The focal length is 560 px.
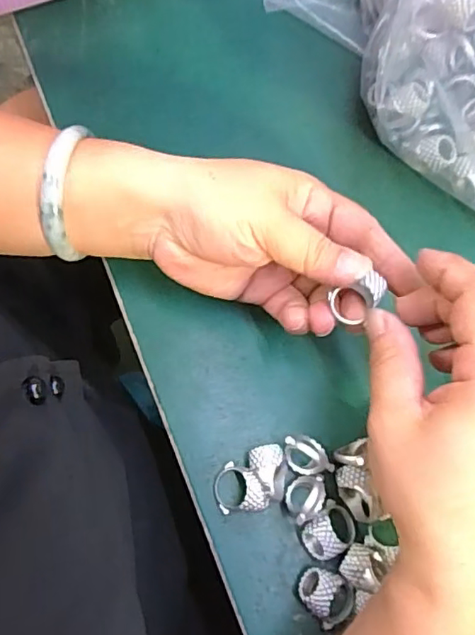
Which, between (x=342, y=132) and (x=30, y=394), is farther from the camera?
(x=342, y=132)

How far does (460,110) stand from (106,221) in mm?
201

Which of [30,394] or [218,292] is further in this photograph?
[218,292]

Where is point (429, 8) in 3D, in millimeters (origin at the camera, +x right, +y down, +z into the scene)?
(108, -174, 321)

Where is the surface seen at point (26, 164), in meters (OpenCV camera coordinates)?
(-0.103, -0.074, 0.265)

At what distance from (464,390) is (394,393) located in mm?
28

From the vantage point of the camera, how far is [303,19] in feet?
1.251

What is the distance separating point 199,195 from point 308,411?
132mm

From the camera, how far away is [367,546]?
11.24 inches

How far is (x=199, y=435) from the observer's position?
0.988 feet

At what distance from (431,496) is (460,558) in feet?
0.072

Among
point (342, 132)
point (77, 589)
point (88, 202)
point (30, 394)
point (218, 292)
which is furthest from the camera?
point (342, 132)

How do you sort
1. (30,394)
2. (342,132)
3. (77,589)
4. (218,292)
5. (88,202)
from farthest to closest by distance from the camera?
(342,132)
(218,292)
(88,202)
(30,394)
(77,589)

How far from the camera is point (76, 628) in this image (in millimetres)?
191

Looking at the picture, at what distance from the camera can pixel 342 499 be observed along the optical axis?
0.294 metres

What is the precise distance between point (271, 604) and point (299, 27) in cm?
35.3

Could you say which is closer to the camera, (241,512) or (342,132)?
(241,512)

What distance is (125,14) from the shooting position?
0.374m

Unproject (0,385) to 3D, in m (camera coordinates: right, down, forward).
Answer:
(-0.090, 0.025, 0.207)

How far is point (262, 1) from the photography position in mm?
383

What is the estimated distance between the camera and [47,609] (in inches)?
7.25

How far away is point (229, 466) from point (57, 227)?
0.148 meters

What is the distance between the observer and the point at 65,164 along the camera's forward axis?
10.35 inches
